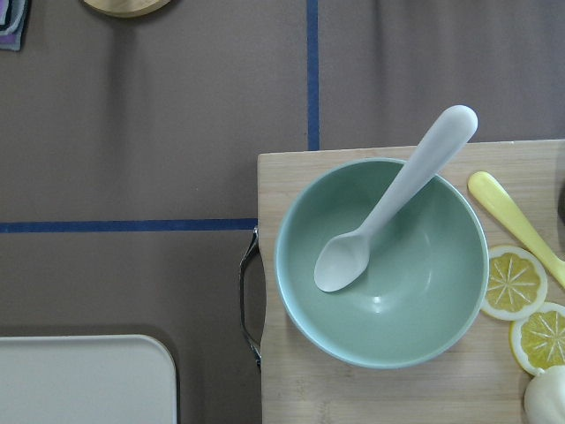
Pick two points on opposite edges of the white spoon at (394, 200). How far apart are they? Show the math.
True size ≈ 15.9 cm
Endpoints: (318, 287), (474, 111)
Apparent size = √((474 - 318)² + (287 - 111)²) = 235 px
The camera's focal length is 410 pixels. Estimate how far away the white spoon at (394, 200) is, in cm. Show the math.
Distance = focal length · true size / apparent size = 410 · 15.9 / 235 = 27.7 cm
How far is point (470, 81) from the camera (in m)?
0.35
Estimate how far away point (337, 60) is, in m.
0.36
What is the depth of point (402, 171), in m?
0.26
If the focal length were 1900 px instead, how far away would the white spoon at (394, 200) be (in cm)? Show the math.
Distance = focal length · true size / apparent size = 1900 · 15.9 / 235 = 128.6 cm
